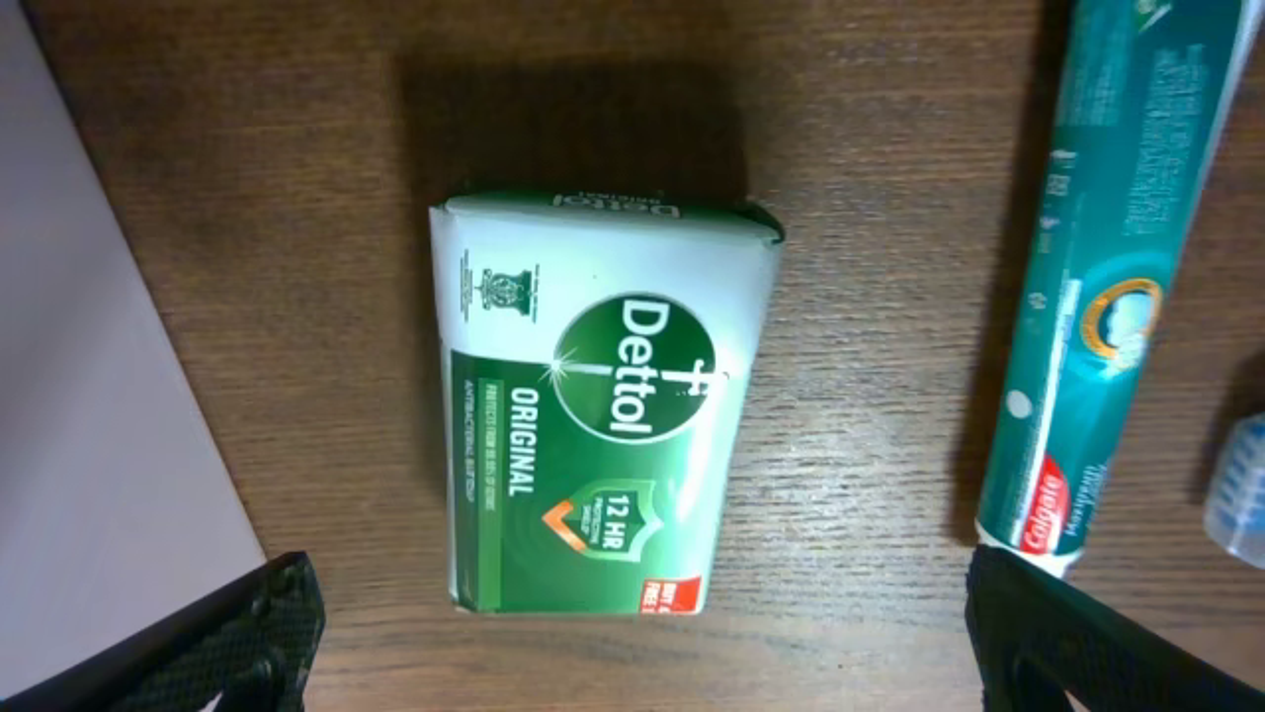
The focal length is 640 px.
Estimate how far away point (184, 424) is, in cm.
13.5
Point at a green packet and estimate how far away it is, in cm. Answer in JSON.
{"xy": [603, 289], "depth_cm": 10.1}
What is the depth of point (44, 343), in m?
0.10
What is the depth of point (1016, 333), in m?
0.13
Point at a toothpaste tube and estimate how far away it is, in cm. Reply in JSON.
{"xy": [1157, 52], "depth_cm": 10.2}
